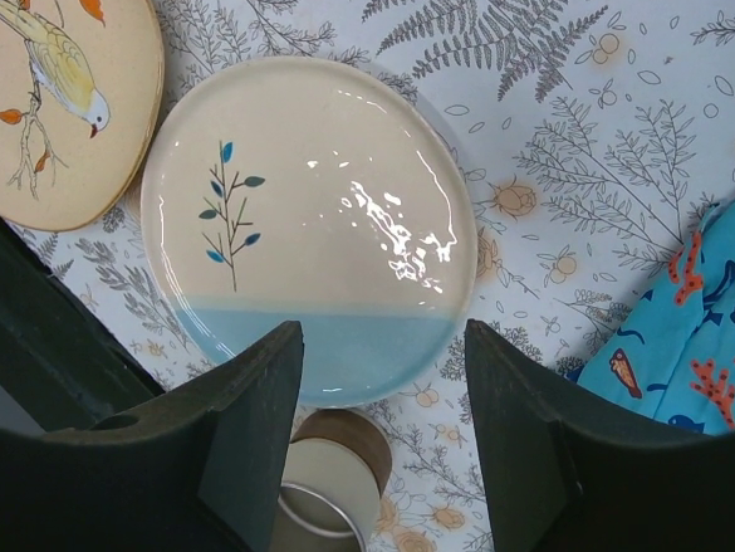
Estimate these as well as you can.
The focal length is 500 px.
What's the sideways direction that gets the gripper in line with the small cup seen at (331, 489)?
Left
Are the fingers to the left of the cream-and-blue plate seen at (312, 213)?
No
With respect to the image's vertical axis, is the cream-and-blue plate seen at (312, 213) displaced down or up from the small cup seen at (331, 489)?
Up
